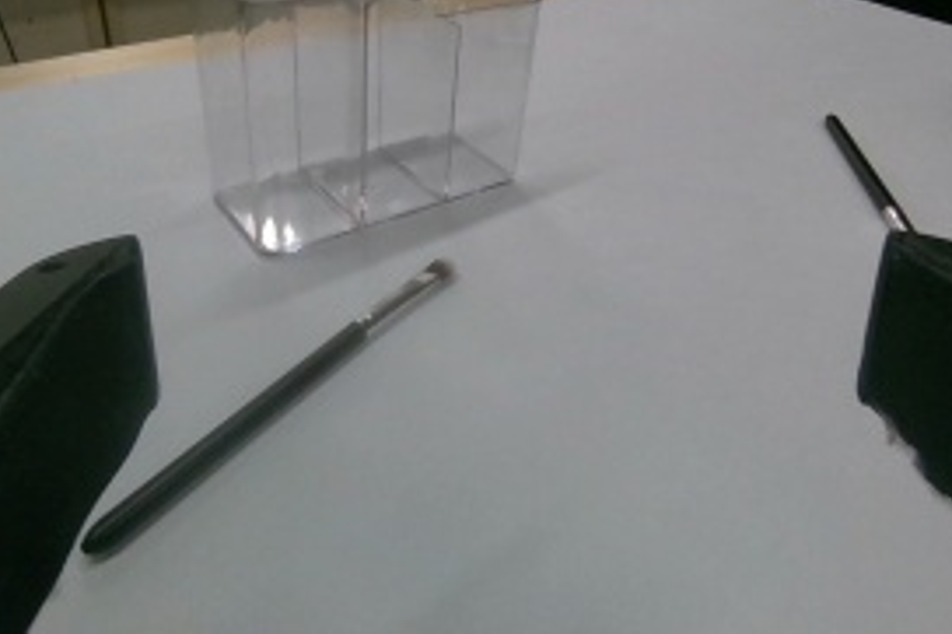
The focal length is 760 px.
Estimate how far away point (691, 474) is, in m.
0.215
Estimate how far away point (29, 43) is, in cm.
139.3
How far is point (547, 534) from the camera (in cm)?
19.6
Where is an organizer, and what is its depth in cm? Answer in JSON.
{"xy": [365, 40], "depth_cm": 26.4}
